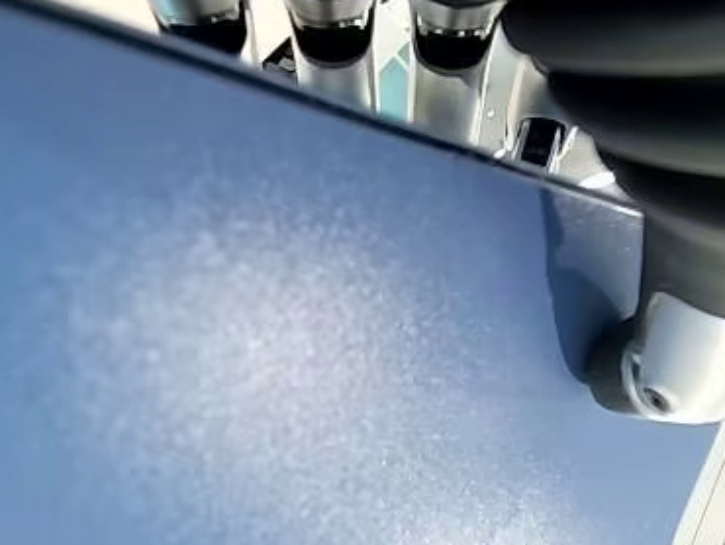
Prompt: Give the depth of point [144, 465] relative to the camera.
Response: 2.7 inches.

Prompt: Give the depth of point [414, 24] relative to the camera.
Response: 4.6 inches.

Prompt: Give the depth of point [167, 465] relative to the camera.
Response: 2.8 inches.

